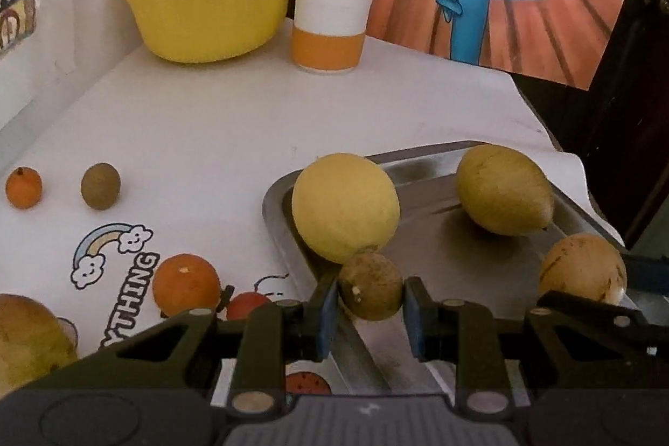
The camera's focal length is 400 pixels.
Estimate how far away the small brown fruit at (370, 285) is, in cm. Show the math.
Real size ≈ 2.3 cm
Endpoints: (339, 285), (402, 285)
Size in the image = 402 - 339 = 63 px
Depth = focal length * real size / size in the image = 400 * 2.3 / 63 = 14.6 cm
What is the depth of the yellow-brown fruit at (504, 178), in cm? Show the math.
Real size ≈ 5.4 cm
Endpoints: (504, 147), (504, 235)
Size in the image = 235 - 147 = 88 px
Depth = focal length * real size / size in the image = 400 * 5.4 / 88 = 24.5 cm
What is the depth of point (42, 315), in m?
0.11
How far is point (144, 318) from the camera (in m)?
0.17
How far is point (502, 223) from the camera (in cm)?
22.9
